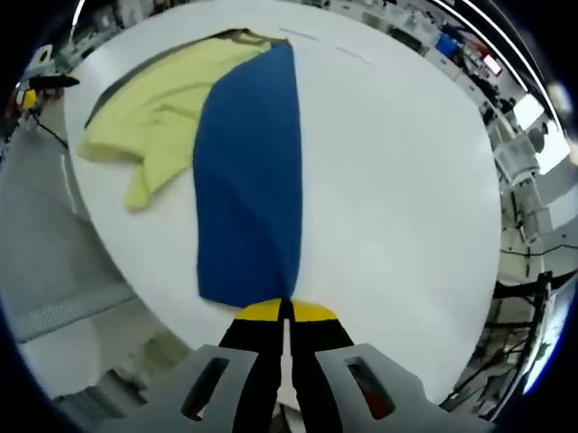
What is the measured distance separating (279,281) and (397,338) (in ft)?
0.472

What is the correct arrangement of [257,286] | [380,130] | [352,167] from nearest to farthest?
1. [257,286]
2. [352,167]
3. [380,130]

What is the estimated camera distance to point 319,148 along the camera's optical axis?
0.651ft

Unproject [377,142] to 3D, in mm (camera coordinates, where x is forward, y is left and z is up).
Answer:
(215, -117, 96)

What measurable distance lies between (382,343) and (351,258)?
9.7cm

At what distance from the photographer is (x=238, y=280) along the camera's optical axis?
0.141 meters

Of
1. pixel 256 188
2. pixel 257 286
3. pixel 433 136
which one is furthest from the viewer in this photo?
pixel 433 136

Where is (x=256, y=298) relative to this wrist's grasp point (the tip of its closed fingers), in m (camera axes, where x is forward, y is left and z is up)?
(0.007, 0.034, -0.006)

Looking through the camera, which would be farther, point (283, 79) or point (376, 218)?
point (283, 79)

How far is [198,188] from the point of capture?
0.169 m

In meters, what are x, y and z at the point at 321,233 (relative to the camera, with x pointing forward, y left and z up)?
(0.169, -0.032, -0.015)

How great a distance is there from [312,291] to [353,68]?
39.8cm

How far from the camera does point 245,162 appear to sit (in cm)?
17.2

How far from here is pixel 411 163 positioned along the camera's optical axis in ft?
0.696

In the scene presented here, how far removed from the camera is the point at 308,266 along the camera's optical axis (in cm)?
15.9

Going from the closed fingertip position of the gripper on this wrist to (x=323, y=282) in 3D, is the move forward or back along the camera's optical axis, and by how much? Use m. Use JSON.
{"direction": "forward", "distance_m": 0.028}

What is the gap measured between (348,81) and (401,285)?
0.316 m

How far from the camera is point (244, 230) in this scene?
0.150 metres

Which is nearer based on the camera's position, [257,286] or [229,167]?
[257,286]

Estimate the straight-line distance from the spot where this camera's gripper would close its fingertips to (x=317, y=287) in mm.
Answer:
31

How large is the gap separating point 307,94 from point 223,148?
0.482 feet

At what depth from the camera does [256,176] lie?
16.8cm

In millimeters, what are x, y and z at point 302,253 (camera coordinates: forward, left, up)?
(162, -15, -32)

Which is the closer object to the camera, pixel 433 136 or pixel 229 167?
pixel 229 167

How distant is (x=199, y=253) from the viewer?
153 mm

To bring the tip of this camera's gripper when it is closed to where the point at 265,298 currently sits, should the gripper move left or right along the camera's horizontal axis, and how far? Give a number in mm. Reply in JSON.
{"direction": "left", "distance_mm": 26}

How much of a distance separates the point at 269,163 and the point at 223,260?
0.096 m
